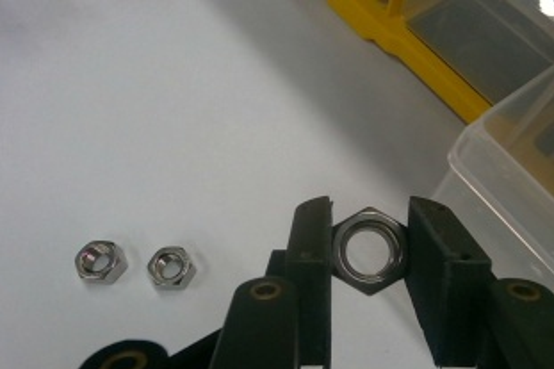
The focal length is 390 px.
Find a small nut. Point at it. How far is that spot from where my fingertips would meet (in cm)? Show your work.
Where the fingertips would meet: at (364, 235), depth ≈ 11.2 cm
Small nut: at (100, 259), depth ≈ 21.2 cm
Forward = object depth - fingertip depth = 21.2 - 11.2 = 10.0 cm
Right of the fingertips ≈ -13.7 cm
Down from the fingertips ≈ 1.9 cm
Total distance = sqrt(forward^2 + right^2 + down^2) = sqrt(10.0^2 + (-13.7)^2 + 1.9^2) = 17.1 cm
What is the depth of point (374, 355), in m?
0.204
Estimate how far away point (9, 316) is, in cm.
19.8
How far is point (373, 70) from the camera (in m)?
0.284
